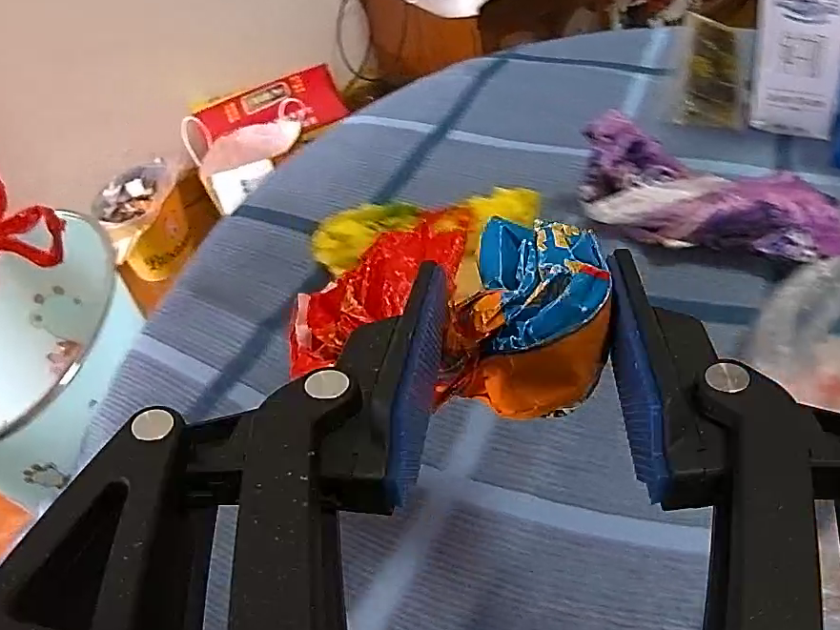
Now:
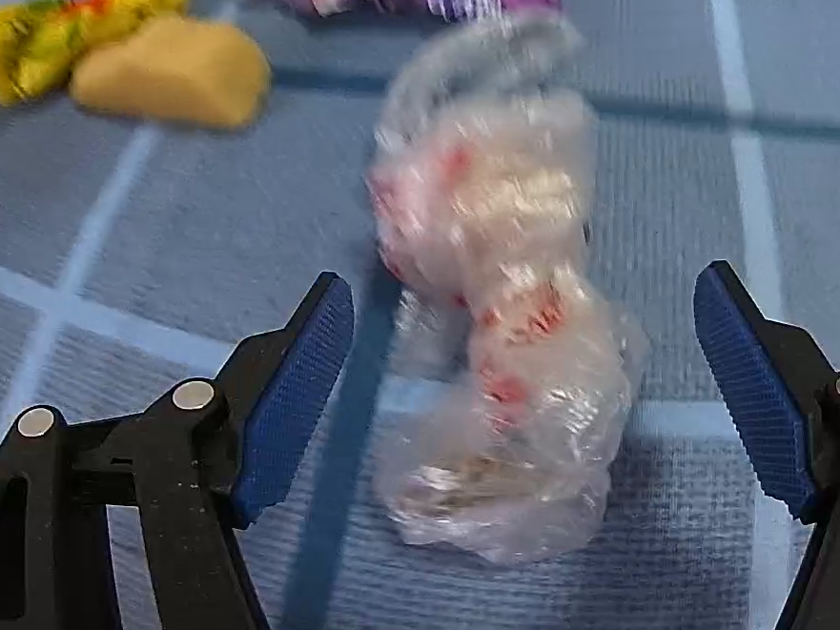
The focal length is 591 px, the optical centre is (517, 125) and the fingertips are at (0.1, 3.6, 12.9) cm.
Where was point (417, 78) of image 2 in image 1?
[780, 318]
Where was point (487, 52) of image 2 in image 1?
[820, 294]
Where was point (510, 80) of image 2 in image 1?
[832, 313]
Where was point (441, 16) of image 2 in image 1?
[768, 258]
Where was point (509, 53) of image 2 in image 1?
[829, 292]
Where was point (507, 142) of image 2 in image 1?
out of view
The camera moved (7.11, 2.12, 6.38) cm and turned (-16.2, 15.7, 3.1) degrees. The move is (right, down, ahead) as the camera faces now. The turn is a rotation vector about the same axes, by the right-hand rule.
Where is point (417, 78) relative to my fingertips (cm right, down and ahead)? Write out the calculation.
Match in image 1: (780, 318)
Lens distortion: too large to triangulate
Depth by eye ≈ 16.8 cm
Right of the camera = (x - centre x) * depth / focal length = (417 - 517) * 16.8 / 591 = -2.8 cm
Down from the camera = (y - centre y) * depth / focal length = (78 - 125) * 16.8 / 591 = -1.3 cm
Offset = (right, down, depth) - fingertips = (-2.8, -1.3, 16.8) - (0.1, 3.6, 12.9) = (-2.9, -4.9, 3.9) cm
Between the fingers? no
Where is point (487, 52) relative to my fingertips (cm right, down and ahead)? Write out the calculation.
Match in image 1: (820, 294)
Lens distortion: too large to triangulate
Depth by eye ≈ 18.4 cm
Right of the camera = (x - centre x) * depth / focal length = (487 - 517) * 18.4 / 591 = -0.9 cm
Down from the camera = (y - centre y) * depth / focal length = (52 - 125) * 18.4 / 591 = -2.3 cm
Offset = (right, down, depth) - fingertips = (-0.9, -2.3, 18.4) - (0.1, 3.6, 12.9) = (-1.0, -5.9, 5.5) cm
Between the fingers? no
